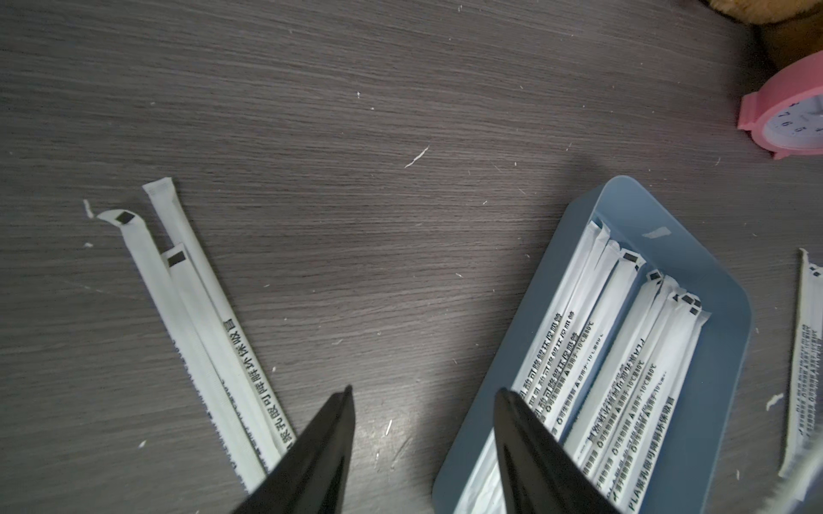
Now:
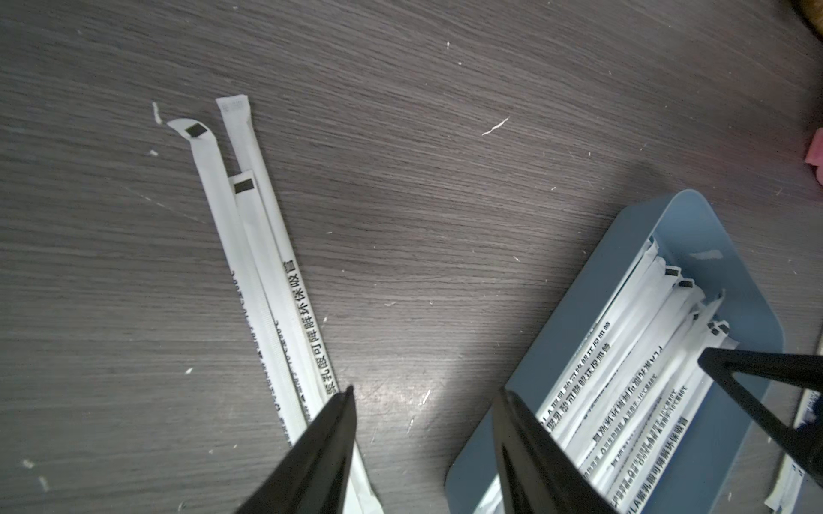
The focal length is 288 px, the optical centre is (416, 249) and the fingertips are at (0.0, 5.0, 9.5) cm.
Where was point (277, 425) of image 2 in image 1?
[237, 483]
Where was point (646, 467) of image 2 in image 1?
[641, 453]
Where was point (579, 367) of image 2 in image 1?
[550, 360]
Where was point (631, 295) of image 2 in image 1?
[590, 282]
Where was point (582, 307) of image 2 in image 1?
[533, 307]
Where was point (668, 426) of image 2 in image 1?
[655, 408]
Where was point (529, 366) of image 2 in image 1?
[495, 375]
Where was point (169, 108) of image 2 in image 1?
[100, 202]
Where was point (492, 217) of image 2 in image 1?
[428, 240]
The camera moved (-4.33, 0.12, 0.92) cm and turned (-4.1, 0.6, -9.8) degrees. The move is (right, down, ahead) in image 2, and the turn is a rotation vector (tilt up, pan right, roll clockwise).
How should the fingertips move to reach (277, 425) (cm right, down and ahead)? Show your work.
Same point in image 1: (237, 483)
Lens distortion: small
With the camera's turn undone = (237, 483) rotated by (4.1, -0.6, 9.8) degrees = (208, 420)
Disparity in x = 208 - 277 = -69 px
Pixels from centre = 208 - 416 = -208 px
Depth = (focal length * move right - pixels from centre * move ahead) / disparity = (288 * (-4.33) - (-208) * 0.92) / (-69) = (-1247.04 - (-191.36)) / (-69) = -1055.68 / (-69) = 15.3 cm
Right of the camera ≈ -7.5 cm
Down from the camera ≈ 8.8 cm
Offset = (right, down, depth) - fingertips = (-7.5, 8.8, 15.3) - (0.0, 5.0, 9.5) = (-7.5, 3.8, 5.8) cm
Between the fingers? no
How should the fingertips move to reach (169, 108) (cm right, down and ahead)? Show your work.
Same point in image 1: (100, 202)
Lens distortion: small
With the camera's turn undone = (100, 202) rotated by (4.1, -0.6, 9.8) degrees = (101, 124)
Disparity in x = 101 - 169 = -68 px
Pixels from centre = 101 - 416 = -315 px
Depth = (focal length * move right - pixels from centre * move ahead) / disparity = (288 * (-4.33) - (-315) * 0.92) / (-68) = (-1247.04 - (-289.8)) / (-68) = -957.24 / (-68) = 14.1 cm
Right of the camera ≈ -12.2 cm
Down from the camera ≈ -6.5 cm
Offset = (right, down, depth) - fingertips = (-12.2, -6.5, 14.1) - (0.0, 5.0, 9.5) = (-12.2, -11.5, 4.6) cm
Between the fingers? no
